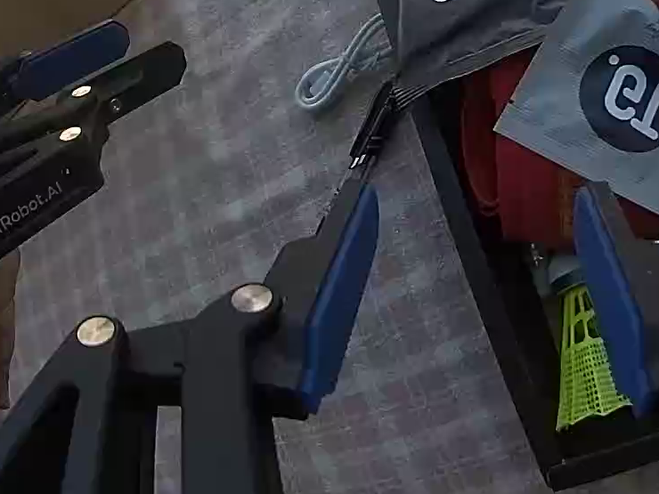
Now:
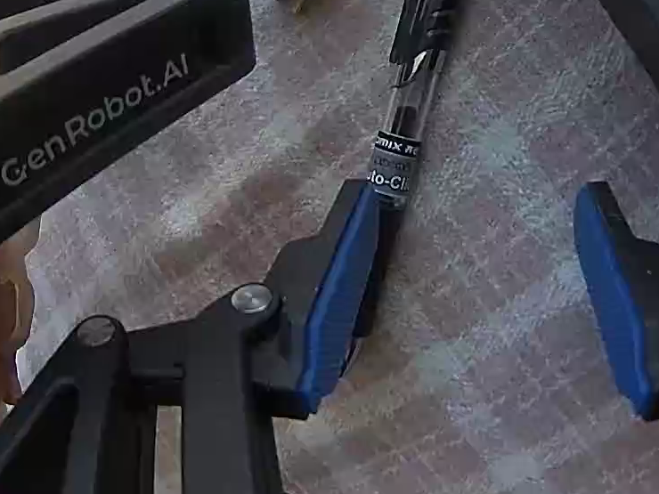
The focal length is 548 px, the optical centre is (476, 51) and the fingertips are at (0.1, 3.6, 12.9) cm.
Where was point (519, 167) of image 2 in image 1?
[400, 219]
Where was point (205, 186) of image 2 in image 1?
[250, 195]
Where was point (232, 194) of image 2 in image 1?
[264, 203]
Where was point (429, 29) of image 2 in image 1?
[367, 145]
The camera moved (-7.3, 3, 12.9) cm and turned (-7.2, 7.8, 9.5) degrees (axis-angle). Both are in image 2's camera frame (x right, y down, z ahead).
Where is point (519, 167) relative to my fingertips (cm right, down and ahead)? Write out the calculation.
In image 1: (400, 219)
Lens distortion: small
Without the rotation = (400, 219) rotated by (7.2, -7.8, -9.5) degrees = (349, 166)
Shift in x = 349 - 519 = -170 px
Pixels from centre = 349 - 476 = -127 px
Depth = (focal length × move right - pixels from centre × move ahead) / shift = (548 × (-7.3) - (-127) × 12.9) / (-170) = (-4000.4 - (-1638.3)) / (-170) = -2362.1 / (-170) = 13.9 cm
Right of the camera = (x - centre x) × depth / focal length = (519 - 476) × 13.9 / 548 = 1.1 cm
Down from the camera = (y - centre y) × depth / focal length = (167 - 51) × 13.9 / 548 = 2.9 cm
Offset = (right, down, depth) - fingertips = (1.1, 2.9, 13.9) - (0.1, 3.6, 12.9) = (1.0, -0.7, 1.0) cm
Would closing now pinch that exact spot? maybe
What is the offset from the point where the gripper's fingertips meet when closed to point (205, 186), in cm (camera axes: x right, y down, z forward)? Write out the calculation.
In image 1: (250, 195)
Lens distortion: too large to triangulate
Estimated depth ≈ 15.0 cm
Right of the camera ≈ -8.3 cm
Down from the camera ≈ 4.1 cm
Offset = (right, down, depth) - fingertips = (-8.3, 4.1, 15.0) - (0.1, 3.6, 12.9) = (-8.4, 0.5, 2.1) cm
Would closing now pinch that exact spot? no
